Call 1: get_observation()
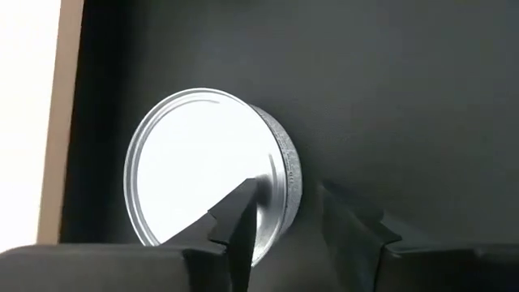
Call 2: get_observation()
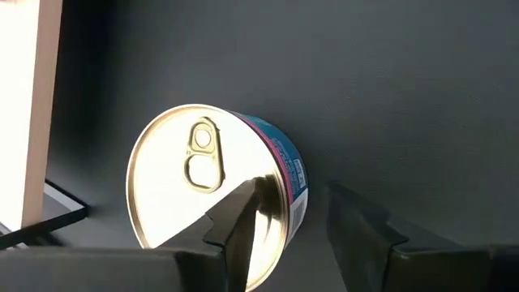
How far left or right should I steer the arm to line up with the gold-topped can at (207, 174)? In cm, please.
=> About 3.4 cm left, I think.
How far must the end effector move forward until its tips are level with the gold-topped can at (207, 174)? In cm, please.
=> 0.7 cm from the fingertips.
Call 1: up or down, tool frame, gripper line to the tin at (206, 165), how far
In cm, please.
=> Moving 0.7 cm up aligns it.
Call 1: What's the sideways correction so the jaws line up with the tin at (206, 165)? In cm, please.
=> Estimate: 3.5 cm left.
